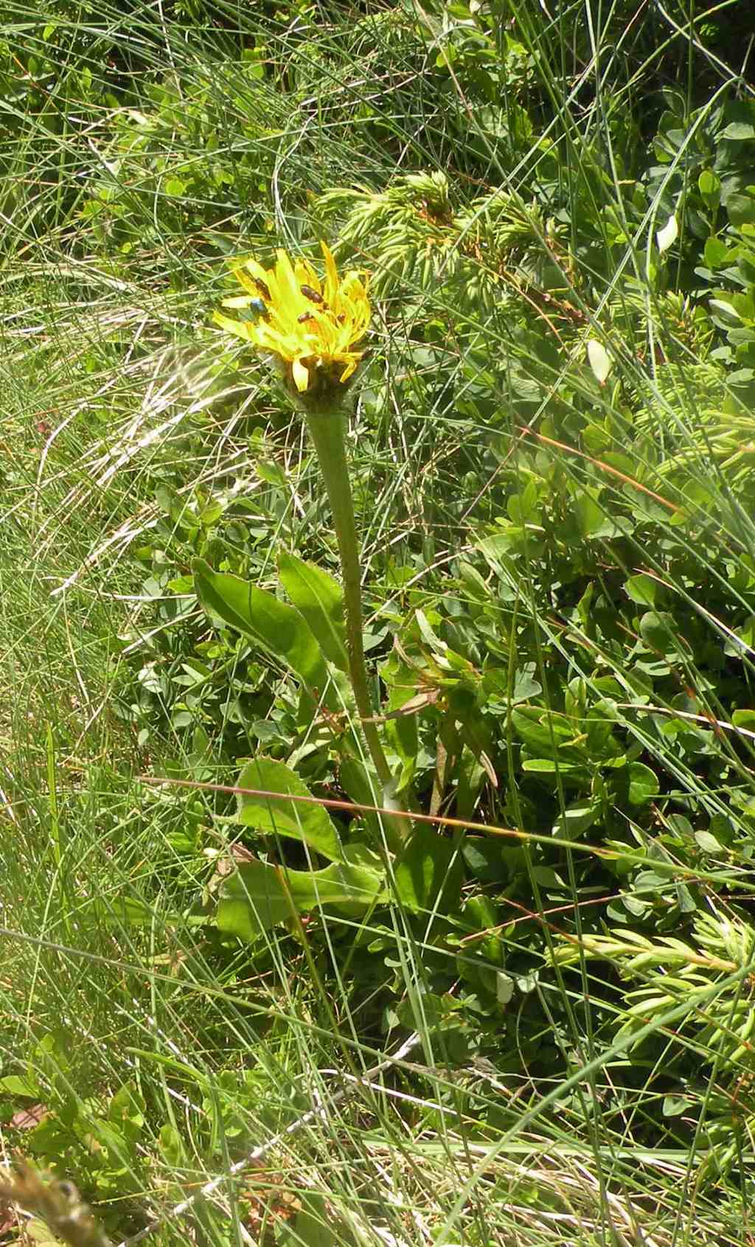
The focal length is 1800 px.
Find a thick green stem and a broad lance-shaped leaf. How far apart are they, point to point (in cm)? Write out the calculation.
Thick green stem: pixel (352, 575), depth ≈ 60.7 cm
Broad lance-shaped leaf: pixel (292, 894), depth ≈ 65.6 cm
Gap in the image plane ≈ 11.7 cm
Depth gap = 65.6 - 60.7 = 4.9 cm
Straight-line distance = √(gap in the image plane² + depth gap²) = √(11.7² + 4.9²) = 12.7 cm
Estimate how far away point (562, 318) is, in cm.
73.1
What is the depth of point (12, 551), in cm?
82.2
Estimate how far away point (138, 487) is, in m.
0.86
